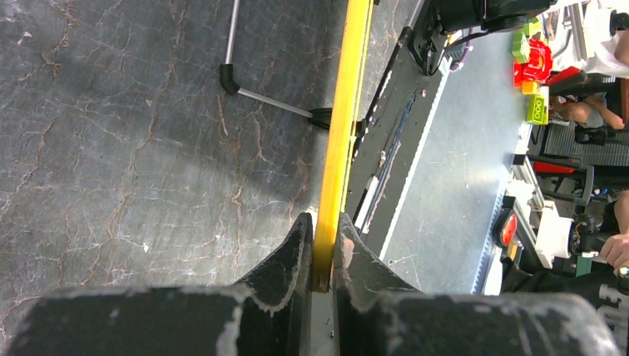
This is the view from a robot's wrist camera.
depth to pixel (x=24, y=285) = 8.7 inches
closest to lens, pixel (x=371, y=180) or pixel (x=188, y=258) = pixel (x=188, y=258)
depth reading for pixel (x=57, y=134) = 8.9 inches
pixel (x=410, y=259) depth from viewpoint = 21.0 inches
farther item, pixel (x=208, y=46) vs pixel (x=600, y=128) = pixel (x=600, y=128)
line length pixel (x=208, y=46) to pixel (x=410, y=259) = 15.9 inches
